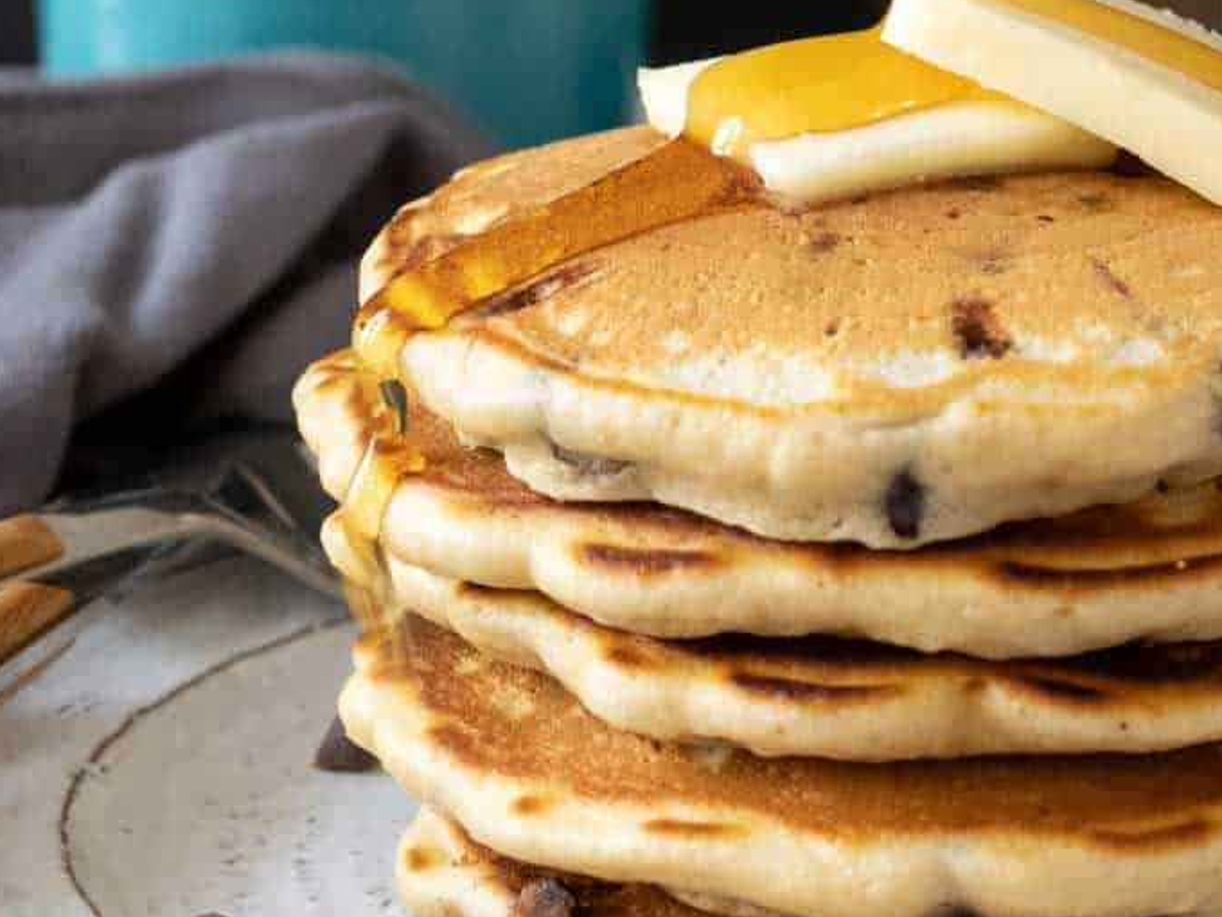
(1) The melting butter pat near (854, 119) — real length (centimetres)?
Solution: 4.4
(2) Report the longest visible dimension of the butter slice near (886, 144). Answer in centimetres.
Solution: 4.3
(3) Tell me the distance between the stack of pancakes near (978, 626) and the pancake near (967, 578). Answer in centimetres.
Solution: 0.4
